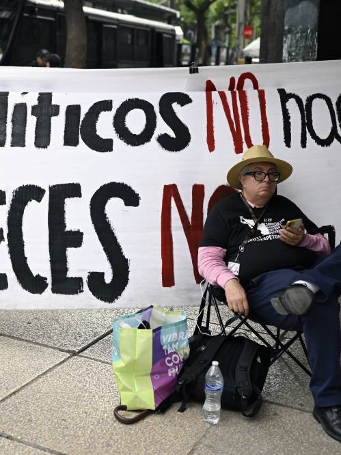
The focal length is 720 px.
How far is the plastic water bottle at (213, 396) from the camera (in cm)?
342.2
